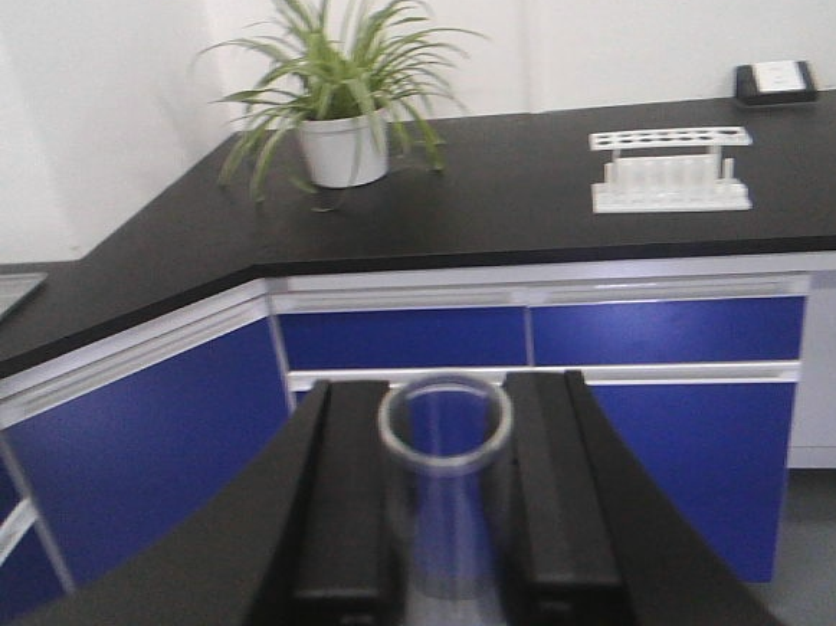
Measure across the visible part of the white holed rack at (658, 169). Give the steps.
Physical size ≈ 19.6 cm
Edge pixels: (605, 171), (733, 168)
Size in pixels = sqrt((733 - 605)^2 + (171 - 168)^2) = 128 px
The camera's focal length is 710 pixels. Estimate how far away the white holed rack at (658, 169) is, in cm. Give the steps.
Distance = focal length * physical size / size in pixels = 710 * 19.6 / 128 = 108.7 cm
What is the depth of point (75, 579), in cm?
100.2
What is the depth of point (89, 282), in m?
1.01
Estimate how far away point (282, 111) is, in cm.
121.4
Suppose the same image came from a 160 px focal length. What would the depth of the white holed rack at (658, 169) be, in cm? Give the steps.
Distance = focal length * physical size / size in pixels = 160 * 19.6 / 128 = 24.5 cm
